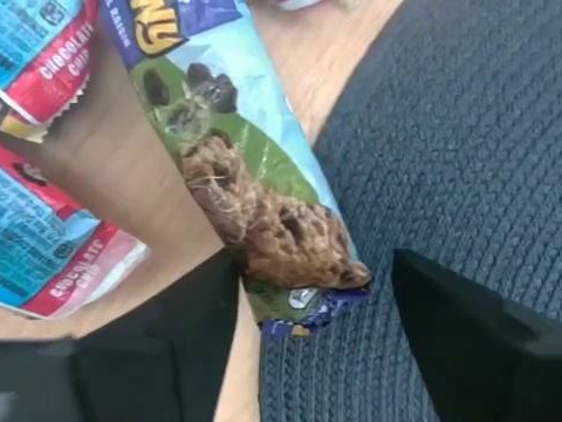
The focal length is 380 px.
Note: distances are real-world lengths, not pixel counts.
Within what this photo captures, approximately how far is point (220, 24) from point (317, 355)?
10.3 cm

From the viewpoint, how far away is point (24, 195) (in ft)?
0.297

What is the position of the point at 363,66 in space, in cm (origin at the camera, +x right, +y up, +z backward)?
(2.5, 4.3, -11.3)

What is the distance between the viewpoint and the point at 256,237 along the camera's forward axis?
9.3 cm

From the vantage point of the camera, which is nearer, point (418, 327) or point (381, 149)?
point (418, 327)

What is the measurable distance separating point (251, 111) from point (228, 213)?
26mm

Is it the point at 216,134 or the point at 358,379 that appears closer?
the point at 216,134

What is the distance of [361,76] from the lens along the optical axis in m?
0.113

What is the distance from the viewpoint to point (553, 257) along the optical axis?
131 mm

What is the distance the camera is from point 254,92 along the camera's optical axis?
3.60 inches

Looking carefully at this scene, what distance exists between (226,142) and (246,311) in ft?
0.186

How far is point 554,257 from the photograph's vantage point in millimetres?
131

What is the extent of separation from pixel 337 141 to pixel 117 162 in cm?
6.6

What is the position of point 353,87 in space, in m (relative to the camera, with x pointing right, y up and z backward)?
(0.022, 0.037, -0.113)

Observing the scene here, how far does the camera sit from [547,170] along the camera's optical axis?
12.5 cm

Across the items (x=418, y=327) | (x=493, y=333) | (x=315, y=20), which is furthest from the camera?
(x=315, y=20)

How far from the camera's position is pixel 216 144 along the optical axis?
9.3 cm

